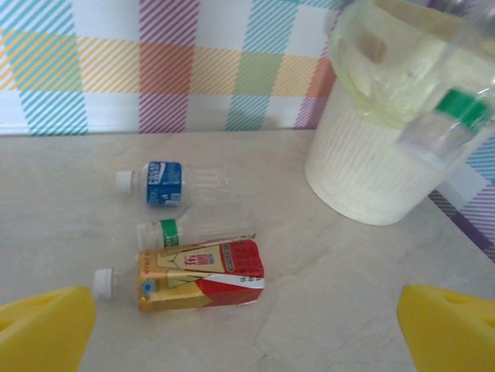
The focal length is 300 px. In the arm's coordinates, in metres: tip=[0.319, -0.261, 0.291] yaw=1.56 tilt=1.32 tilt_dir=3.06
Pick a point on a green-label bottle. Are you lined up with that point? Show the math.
Green-label bottle: at (186, 230)
Where the gripper would land if lowered straight down: below the picture
Gap right in the picture ≈ -0.019 m
Gap up in the picture ≈ 0.204 m
Picture right, in the arm's axes = (cos(yaw), sin(yaw)) = (cos(1.56), sin(1.56)) = (0.011, 1.000)
Picture up, in the arm's axes = (-sin(yaw), cos(yaw)) = (-1.000, 0.011)
Move = gap right × picture right + gap up × picture up = -0.019 × (0.011, 1.000) + 0.204 × (-1.000, 0.011) = (-0.204, -0.017) m
Target = tip + move = (0.319, -0.261) + (-0.204, -0.017) = (0.115, -0.278) m
Length of the move = √((-0.204)² + (-0.017)²) = 0.205 m
Lined up (within 0.02 m)? 0.205 ≥ 0.02, so no
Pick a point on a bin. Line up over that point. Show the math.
Bin: at (363, 178)
Where the gripper would land if lowered straight down: below the picture
Gap right in the picture ≈ 0.236 m
Gap up in the picture ≈ 0.319 m
Picture right, in the arm's axes = (cos(yaw), sin(yaw)) = (cos(1.56), sin(1.56)) = (0.011, 1.000)
Picture up, in the arm's axes = (-sin(yaw), cos(yaw)) = (-1.000, 0.011)
Move = gap right × picture right + gap up × picture up = 0.236 × (0.011, 1.000) + 0.319 × (-1.000, 0.011) = (-0.316, 0.240) m
Target = tip + move = (0.319, -0.261) + (-0.316, 0.240) = (0.003, -0.021) m
Length of the move = √((-0.316)² + 0.240²) = 0.397 m
Lined up before moving (within 0.02 m)? 0.397 ≥ 0.02, so no
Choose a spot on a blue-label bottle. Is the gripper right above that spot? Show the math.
Blue-label bottle: at (166, 184)
Where the gripper would land if lowered straight down: below the picture
Gap right in the picture ≈ -0.057 m
Gap up in the picture ≈ 0.270 m
Picture right, in the arm's axes = (cos(yaw), sin(yaw)) = (cos(1.56), sin(1.56)) = (0.011, 1.000)
Picture up, in the arm's axes = (-sin(yaw), cos(yaw)) = (-1.000, 0.011)
Move = gap right × picture right + gap up × picture up = -0.057 × (0.011, 1.000) + 0.270 × (-1.000, 0.011) = (-0.271, -0.054) m
Target = tip + move = (0.319, -0.261) + (-0.271, -0.054) = (0.048, -0.315) m
Length of the move = √((-0.271)² + (-0.054)²) = 0.276 m
Lined up (within 0.02 m)? 0.276 ≥ 0.02, so no
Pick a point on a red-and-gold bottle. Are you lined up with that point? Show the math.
Red-and-gold bottle: at (203, 274)
Where the gripper would land if lowered straight down: below the picture
Gap right in the picture ≈ 0.006 m
Gap up in the picture ≈ 0.135 m
Picture right, in the arm's axes = (cos(yaw), sin(yaw)) = (cos(1.56), sin(1.56)) = (0.011, 1.000)
Picture up, in the arm's axes = (-sin(yaw), cos(yaw)) = (-1.000, 0.011)
Move = gap right × picture right + gap up × picture up = 0.006 × (0.011, 1.000) + 0.135 × (-1.000, 0.011) = (-0.135, 0.007) m
Target = tip + move = (0.319, -0.261) + (-0.135, 0.007) = (0.184, -0.254) m
Length of the move = √((-0.135)² + 0.007²) = 0.135 m
Lined up (within 0.02 m)? 0.135 ≥ 0.02, so no
